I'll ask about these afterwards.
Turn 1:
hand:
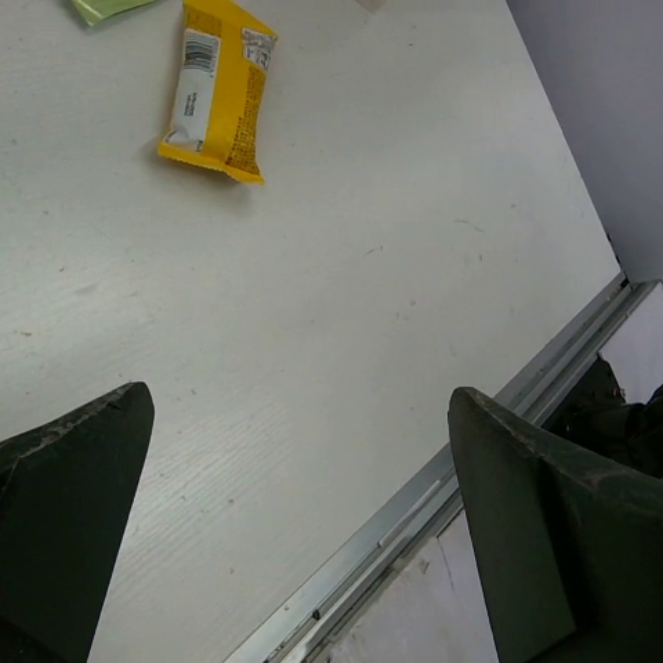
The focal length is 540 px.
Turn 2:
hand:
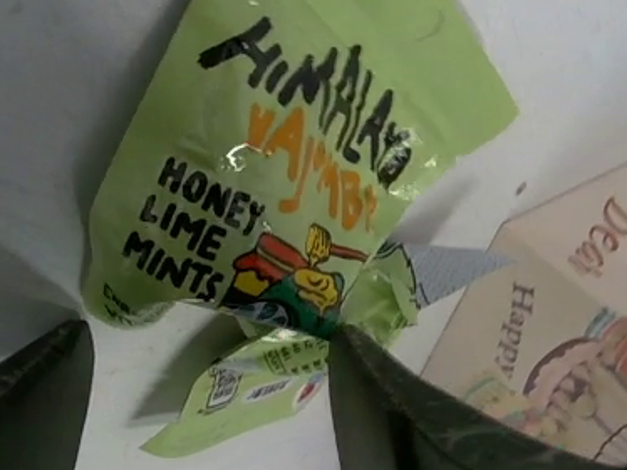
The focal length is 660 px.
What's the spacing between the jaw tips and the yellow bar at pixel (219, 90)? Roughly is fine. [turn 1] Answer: 24 centimetres
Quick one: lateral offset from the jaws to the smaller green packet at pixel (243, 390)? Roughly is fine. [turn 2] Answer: 1 centimetre right
